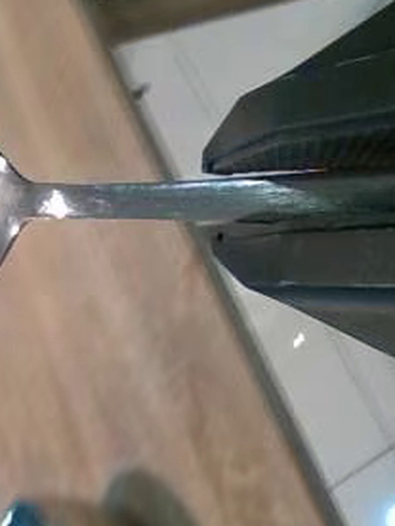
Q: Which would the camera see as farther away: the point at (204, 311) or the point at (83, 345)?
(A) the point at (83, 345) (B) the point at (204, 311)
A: (A)
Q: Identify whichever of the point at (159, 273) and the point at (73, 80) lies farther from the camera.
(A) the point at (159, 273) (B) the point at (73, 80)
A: (B)
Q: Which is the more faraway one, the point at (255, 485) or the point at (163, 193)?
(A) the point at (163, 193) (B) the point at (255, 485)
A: (B)
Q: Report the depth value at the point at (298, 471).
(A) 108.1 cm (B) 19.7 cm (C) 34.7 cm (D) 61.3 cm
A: (C)
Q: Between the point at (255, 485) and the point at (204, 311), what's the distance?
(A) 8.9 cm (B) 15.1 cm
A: (A)
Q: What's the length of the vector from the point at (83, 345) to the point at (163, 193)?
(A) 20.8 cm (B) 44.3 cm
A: (B)
